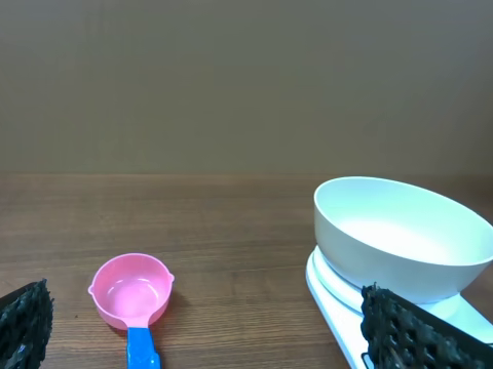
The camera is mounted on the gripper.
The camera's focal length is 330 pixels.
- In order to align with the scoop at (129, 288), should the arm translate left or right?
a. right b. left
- b. left
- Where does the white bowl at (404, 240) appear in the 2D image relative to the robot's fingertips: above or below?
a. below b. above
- b. above
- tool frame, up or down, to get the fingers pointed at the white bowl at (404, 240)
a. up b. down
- b. down
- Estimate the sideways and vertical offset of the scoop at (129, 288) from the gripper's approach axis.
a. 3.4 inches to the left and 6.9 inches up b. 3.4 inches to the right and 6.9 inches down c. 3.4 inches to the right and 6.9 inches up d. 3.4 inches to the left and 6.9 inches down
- d. 3.4 inches to the left and 6.9 inches down
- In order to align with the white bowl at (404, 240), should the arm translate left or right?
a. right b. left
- a. right
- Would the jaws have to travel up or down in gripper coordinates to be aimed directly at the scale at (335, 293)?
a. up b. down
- b. down
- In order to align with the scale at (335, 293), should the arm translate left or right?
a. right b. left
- a. right
